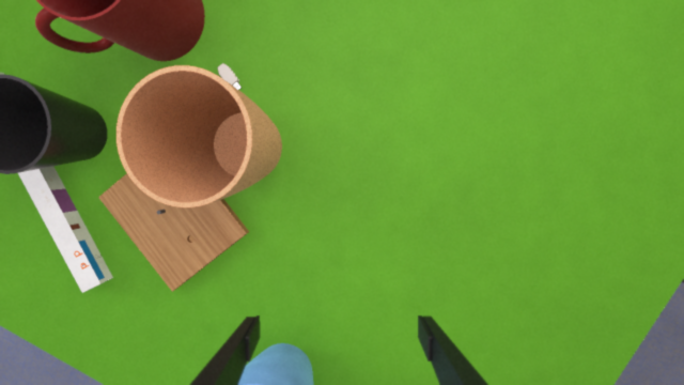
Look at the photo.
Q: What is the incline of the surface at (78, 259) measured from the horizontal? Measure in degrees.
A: 0 deg.
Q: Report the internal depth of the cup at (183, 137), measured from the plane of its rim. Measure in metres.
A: 0.131 m.
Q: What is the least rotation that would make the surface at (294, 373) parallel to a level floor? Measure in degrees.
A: 83 deg.
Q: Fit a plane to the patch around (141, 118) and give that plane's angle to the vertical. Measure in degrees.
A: 2 deg.
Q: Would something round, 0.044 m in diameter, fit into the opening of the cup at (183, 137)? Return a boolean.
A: True
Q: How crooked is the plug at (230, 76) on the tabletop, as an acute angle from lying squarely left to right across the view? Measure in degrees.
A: 54 deg.
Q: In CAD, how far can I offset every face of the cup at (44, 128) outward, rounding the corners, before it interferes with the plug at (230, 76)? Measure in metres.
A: 0.135 m.
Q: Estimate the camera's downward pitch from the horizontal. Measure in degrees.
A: 84 deg.
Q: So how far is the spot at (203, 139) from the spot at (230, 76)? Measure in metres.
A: 0.070 m.
